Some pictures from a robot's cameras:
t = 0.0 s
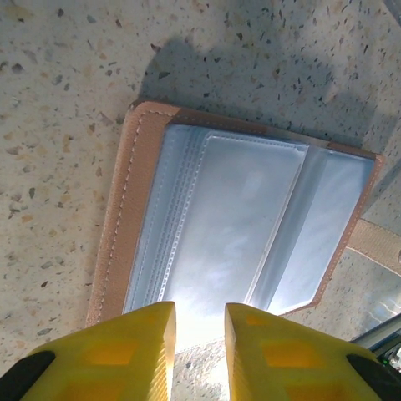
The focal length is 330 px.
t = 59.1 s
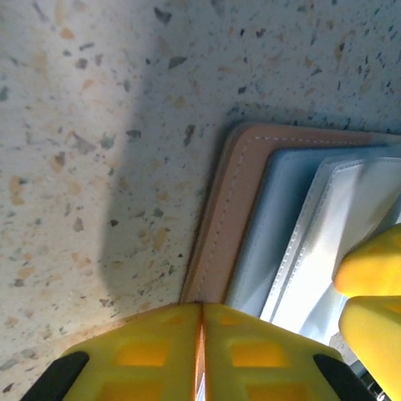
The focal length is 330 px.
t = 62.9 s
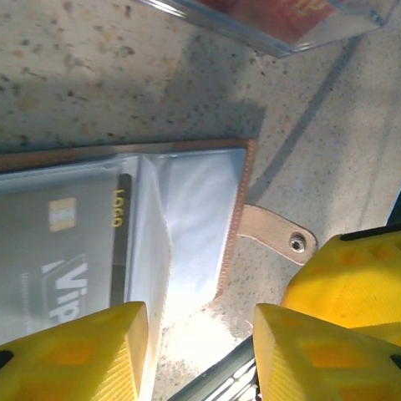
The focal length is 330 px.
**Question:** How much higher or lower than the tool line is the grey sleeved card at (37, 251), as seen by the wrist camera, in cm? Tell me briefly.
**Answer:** Move 1.2 cm up.

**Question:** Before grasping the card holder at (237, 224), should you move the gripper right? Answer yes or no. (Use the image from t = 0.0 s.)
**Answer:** yes

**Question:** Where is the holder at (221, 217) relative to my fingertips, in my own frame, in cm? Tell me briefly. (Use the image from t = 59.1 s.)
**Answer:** Go 0.5 cm to the right, 3.3 cm up and 0.1 cm forward.

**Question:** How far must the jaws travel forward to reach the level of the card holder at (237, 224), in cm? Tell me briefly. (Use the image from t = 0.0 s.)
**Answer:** It's 3.7 cm.

